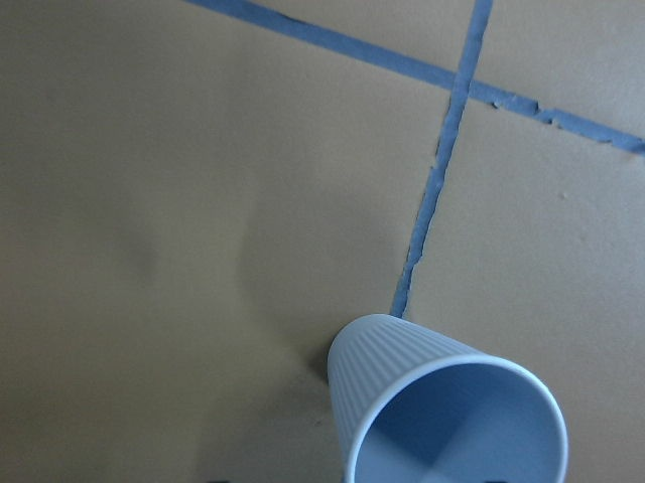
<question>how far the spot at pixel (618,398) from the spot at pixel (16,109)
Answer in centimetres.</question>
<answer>37.9 cm.</answer>
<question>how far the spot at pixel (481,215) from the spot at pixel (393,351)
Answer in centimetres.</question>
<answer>12.0 cm.</answer>
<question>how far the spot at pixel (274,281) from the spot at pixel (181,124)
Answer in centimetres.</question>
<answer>9.2 cm.</answer>
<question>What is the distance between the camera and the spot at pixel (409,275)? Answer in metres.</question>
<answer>0.264 m.</answer>
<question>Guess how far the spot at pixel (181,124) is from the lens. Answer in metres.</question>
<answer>0.232 m.</answer>
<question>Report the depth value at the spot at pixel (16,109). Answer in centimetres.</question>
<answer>21.8 cm.</answer>
